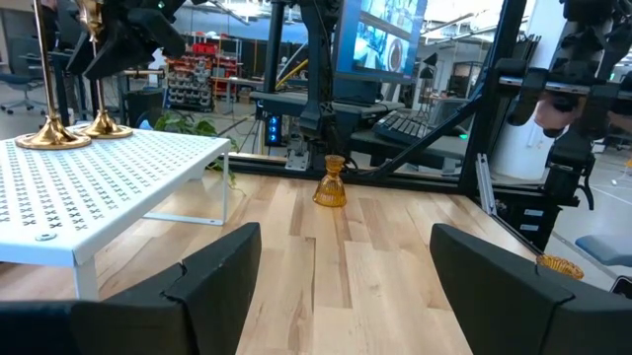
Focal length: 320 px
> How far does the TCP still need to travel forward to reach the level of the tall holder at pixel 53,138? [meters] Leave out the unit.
0.285
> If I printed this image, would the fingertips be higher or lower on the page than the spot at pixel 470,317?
higher
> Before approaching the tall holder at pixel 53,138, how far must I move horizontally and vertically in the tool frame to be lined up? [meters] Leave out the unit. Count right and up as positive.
(-0.337, -0.028)
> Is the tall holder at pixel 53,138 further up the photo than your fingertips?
yes
